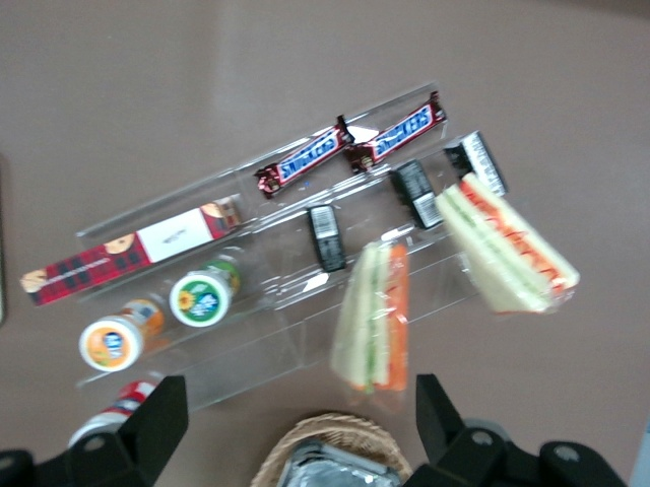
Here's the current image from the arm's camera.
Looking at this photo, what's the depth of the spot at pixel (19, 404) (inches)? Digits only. 22.4
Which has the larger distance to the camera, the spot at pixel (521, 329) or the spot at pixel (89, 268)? spot at pixel (521, 329)
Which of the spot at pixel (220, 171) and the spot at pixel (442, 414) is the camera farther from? spot at pixel (220, 171)
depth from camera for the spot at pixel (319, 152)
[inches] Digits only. 19.4
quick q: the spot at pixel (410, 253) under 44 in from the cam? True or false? True
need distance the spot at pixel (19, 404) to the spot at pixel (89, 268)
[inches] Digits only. 12.1
